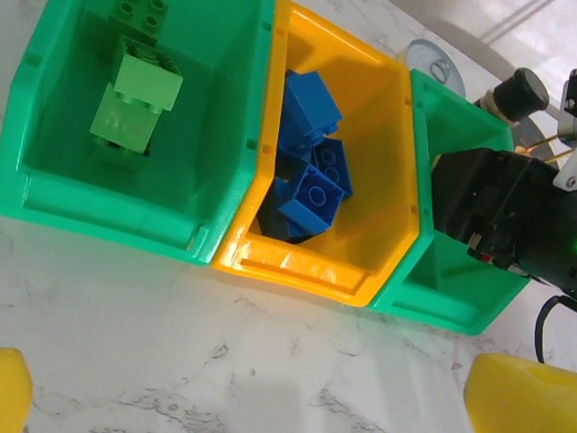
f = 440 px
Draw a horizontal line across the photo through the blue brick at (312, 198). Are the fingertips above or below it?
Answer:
below
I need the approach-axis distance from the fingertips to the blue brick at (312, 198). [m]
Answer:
roughly 0.195 m
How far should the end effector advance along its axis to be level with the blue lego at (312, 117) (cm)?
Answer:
roughly 21.7 cm
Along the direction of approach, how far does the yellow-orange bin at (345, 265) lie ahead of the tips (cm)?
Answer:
roughly 17.4 cm
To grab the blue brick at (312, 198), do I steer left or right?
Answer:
right
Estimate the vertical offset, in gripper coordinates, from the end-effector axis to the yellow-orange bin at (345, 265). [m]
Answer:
0.084 m down
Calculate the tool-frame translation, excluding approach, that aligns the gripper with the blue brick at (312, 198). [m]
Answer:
0.041 m right, then 0.046 m down
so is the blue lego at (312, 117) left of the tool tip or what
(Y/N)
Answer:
N
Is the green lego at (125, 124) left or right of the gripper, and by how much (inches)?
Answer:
2.7 in left
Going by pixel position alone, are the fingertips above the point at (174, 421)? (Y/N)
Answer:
Y
